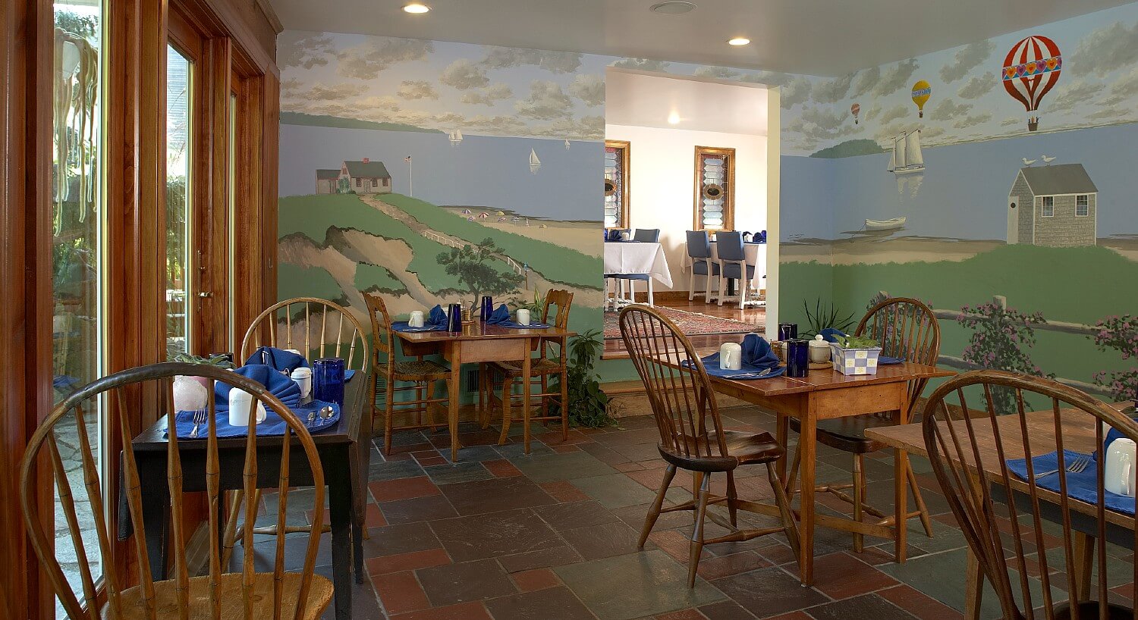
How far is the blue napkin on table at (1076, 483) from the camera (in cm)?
154.5
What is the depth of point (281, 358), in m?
2.60
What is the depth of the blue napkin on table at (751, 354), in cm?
293.9
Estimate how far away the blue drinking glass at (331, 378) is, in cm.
235.7
